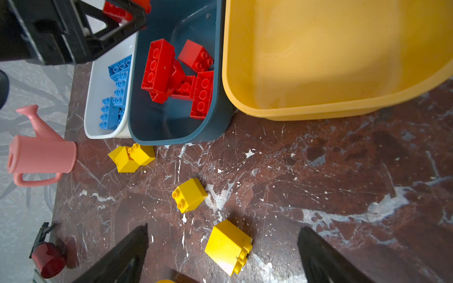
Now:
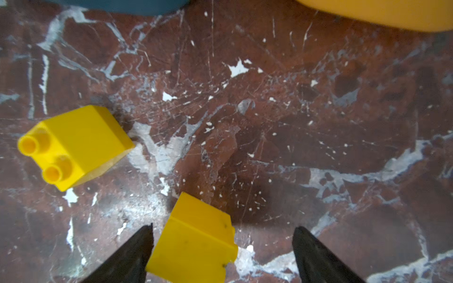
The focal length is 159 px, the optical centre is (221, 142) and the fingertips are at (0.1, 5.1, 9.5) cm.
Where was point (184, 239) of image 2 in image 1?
[219, 238]
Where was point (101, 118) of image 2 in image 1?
[194, 182]
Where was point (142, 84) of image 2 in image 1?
[210, 166]
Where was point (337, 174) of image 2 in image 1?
[325, 214]
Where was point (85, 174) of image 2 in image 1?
[189, 206]
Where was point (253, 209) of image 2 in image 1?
[268, 235]
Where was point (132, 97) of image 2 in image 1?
[206, 172]
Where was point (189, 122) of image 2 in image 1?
[229, 182]
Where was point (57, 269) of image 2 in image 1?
[177, 257]
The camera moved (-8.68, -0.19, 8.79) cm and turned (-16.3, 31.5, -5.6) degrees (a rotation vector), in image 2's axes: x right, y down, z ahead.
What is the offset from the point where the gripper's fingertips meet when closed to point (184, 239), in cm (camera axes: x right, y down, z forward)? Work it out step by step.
Same point in image 1: (219, 238)
Lens distortion: small
Without the rotation = (219, 238) rotated by (16.3, -31.5, 5.6) degrees = (119, 190)
Disparity in x = 119 - 184 = -65 px
Pixels from centre = 119 - 221 = -102 px
Depth = (focal length * move right - pixels from centre * move ahead) / disparity = (159 * (-8.68) - (-102) * 8.79) / (-65) = (-1380.12 - (-896.58)) / (-65) = -483.54 / (-65) = 7.4 cm
Right of the camera ≈ -1.7 cm
Down from the camera ≈ 4.2 cm
Offset = (right, down, depth) - fingertips = (-1.7, 4.2, 7.4) - (0.1, 5.1, 9.5) = (-1.8, -0.9, -2.1) cm
Is that point where the fingertips would close? maybe
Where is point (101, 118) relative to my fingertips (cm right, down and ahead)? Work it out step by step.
Same point in image 1: (194, 182)
Lens distortion: small, but non-square pixels can throw off triangulation
Estimated depth ≈ 9.5 cm
Right of the camera = (x - centre x) * depth / focal length = (101 - 221) * 9.5 / 159 = -7.2 cm
Down from the camera = (y - centre y) * depth / focal length = (118 - 142) * 9.5 / 159 = -1.4 cm
Offset = (right, down, depth) - fingertips = (-7.2, -1.4, 9.5) - (0.1, 5.1, 9.5) = (-7.3, -6.5, 0.0) cm
Is that point where the fingertips would close? no
